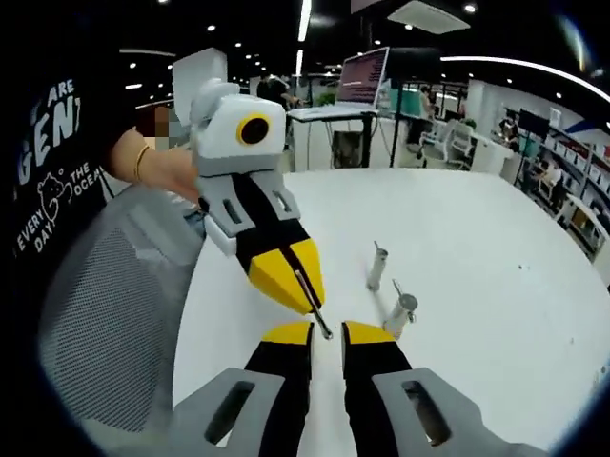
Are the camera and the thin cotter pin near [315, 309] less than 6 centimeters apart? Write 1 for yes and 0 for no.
0
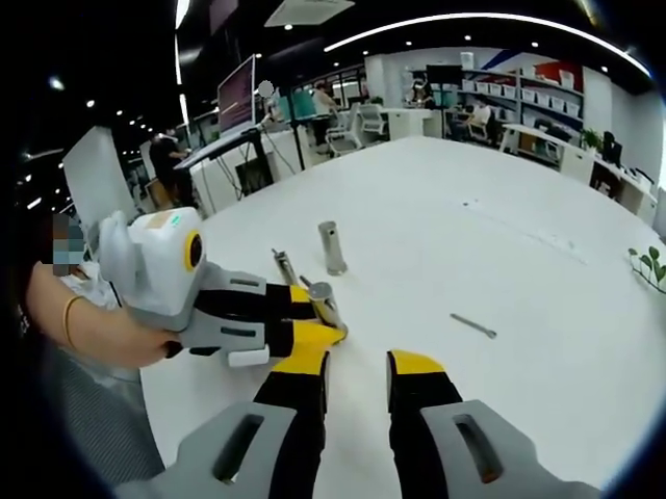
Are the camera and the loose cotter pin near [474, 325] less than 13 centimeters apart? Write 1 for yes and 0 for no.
0
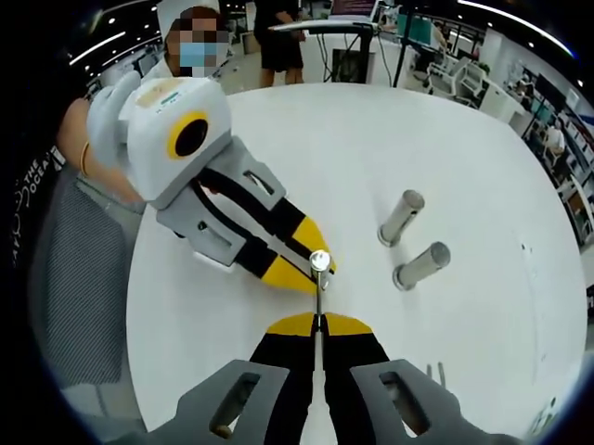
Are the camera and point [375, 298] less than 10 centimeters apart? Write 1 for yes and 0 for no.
0
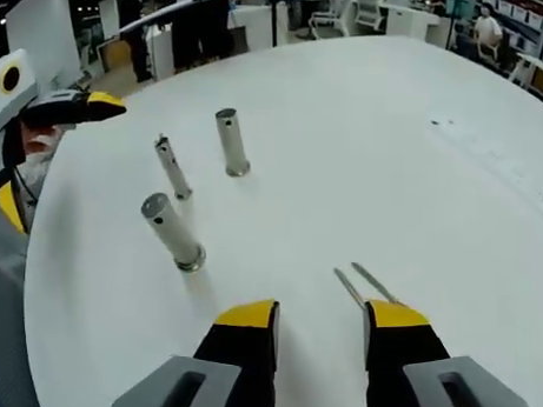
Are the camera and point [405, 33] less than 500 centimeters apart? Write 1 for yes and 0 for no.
1
